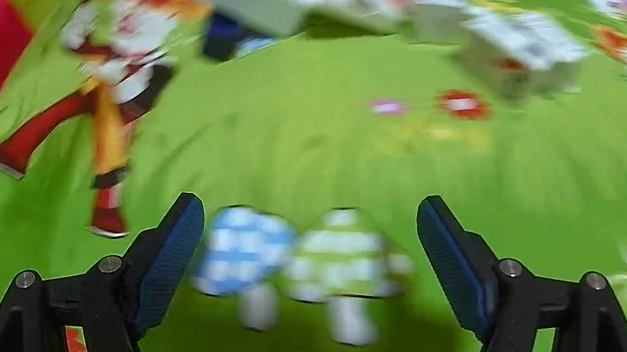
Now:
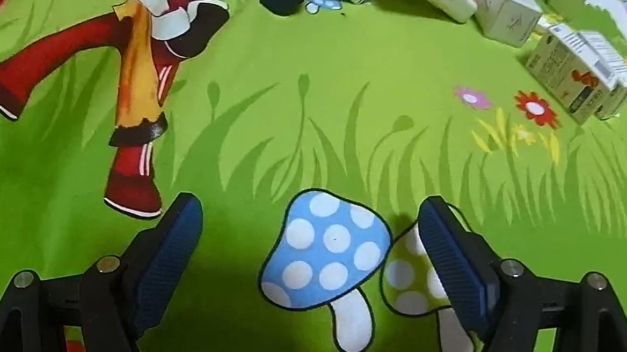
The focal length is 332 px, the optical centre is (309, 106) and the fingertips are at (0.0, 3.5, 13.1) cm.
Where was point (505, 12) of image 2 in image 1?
[429, 15]
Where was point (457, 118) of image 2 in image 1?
[369, 129]
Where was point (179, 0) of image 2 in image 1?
[133, 66]
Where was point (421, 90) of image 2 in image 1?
[336, 109]
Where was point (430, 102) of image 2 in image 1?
[344, 118]
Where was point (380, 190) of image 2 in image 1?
[295, 201]
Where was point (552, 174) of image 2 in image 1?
[478, 166]
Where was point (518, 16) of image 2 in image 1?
[443, 17]
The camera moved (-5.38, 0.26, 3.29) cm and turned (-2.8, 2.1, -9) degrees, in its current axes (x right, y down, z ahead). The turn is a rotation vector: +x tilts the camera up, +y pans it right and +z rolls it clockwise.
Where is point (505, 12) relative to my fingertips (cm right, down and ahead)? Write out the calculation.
In image 1: (429, 15)
Lens distortion: too large to triangulate
Depth by eye ≈ 21.9 cm
Right of the camera ≈ 15.4 cm
Down from the camera ≈ -7.4 cm
From the fingertips = (right, down, depth) − fingertips = (15.4, -7.4, 21.9) − (0.0, 3.5, 13.1) = (15.4, -10.9, 8.8) cm
Would the fingertips close on that exact spot? no
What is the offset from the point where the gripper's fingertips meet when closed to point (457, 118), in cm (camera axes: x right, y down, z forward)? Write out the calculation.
In image 1: (369, 129)
Lens distortion: too large to triangulate
Depth by eye ≈ 17.1 cm
Right of the camera ≈ 8.2 cm
Down from the camera ≈ 0.7 cm
From the fingertips = (right, down, depth) − fingertips = (8.2, 0.7, 17.1) − (0.0, 3.5, 13.1) = (8.2, -2.8, 4.0) cm
Would the fingertips close on that exact spot? no
